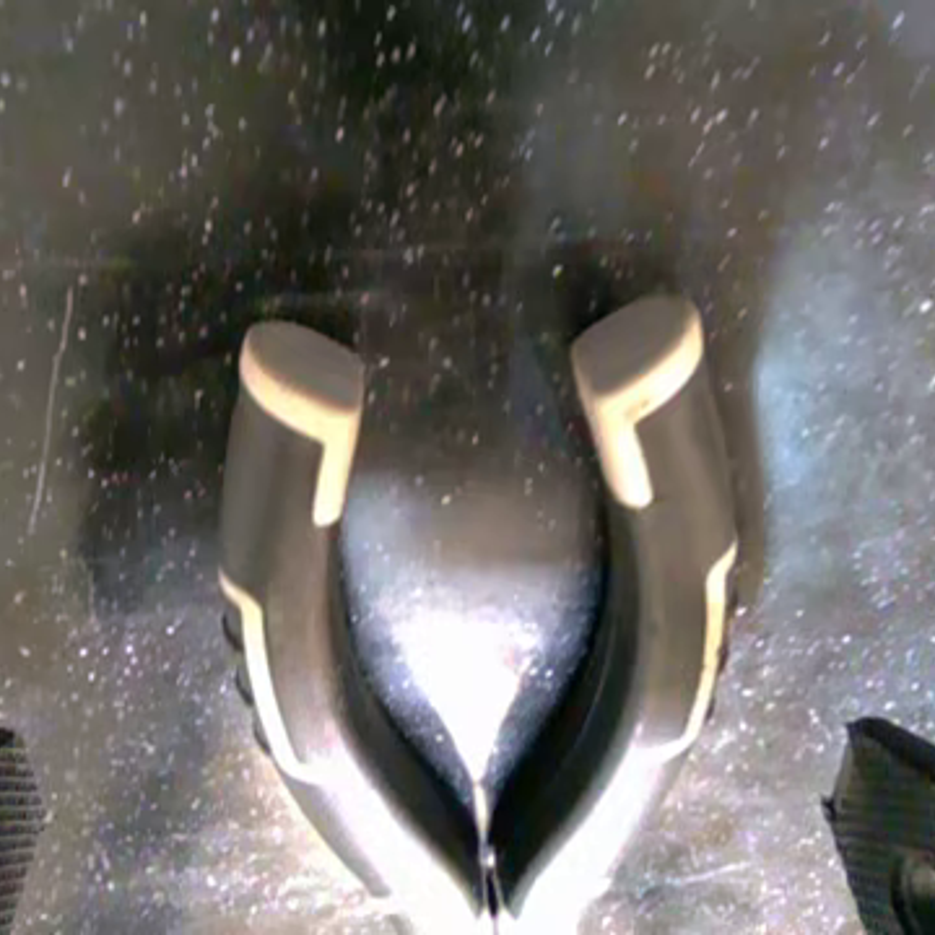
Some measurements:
Camera-to-cream-handled metal pliers at (671,559) range in millimeters? Format: JSON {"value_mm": 86}
State the lateral offset of the cream-handled metal pliers at (671,559) with respect to the gripper tips. (in millimeters) Format: JSON Count left as positive. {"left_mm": -26}
